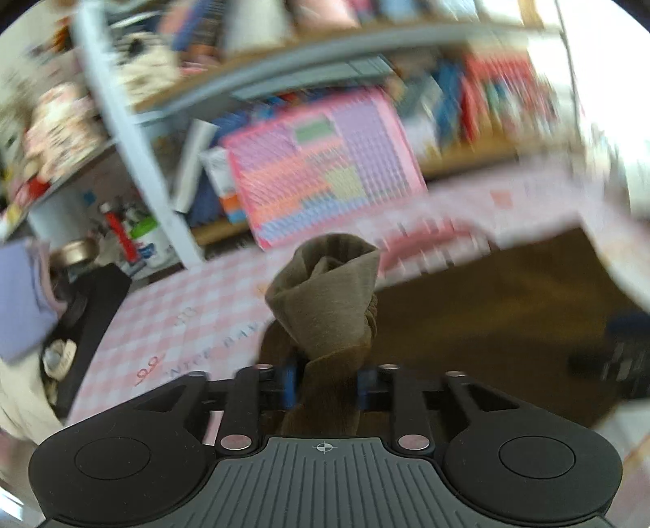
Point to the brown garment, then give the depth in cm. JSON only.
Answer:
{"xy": [329, 301], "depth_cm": 13.2}

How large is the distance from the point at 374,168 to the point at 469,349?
37.2cm

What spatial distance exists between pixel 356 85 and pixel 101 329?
66.6cm

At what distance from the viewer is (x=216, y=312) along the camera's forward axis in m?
0.43

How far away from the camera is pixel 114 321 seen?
50.9 centimetres

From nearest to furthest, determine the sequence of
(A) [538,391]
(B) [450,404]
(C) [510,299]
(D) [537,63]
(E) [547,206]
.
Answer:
(B) [450,404] → (A) [538,391] → (C) [510,299] → (E) [547,206] → (D) [537,63]

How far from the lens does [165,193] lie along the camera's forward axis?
0.47 metres

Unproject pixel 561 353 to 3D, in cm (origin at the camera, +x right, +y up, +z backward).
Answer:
(20.0, -6.2, -19.5)

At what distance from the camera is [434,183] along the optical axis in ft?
1.82

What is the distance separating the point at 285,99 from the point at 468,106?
37.8 cm

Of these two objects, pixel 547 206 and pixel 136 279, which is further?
pixel 136 279

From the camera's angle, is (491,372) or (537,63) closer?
(491,372)

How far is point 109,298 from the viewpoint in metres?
0.51

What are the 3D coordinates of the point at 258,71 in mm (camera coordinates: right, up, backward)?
(-129, 400, -471)

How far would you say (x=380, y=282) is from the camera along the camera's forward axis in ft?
1.22

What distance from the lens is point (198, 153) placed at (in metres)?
0.45

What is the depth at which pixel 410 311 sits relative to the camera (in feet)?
0.93

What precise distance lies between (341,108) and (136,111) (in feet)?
1.20
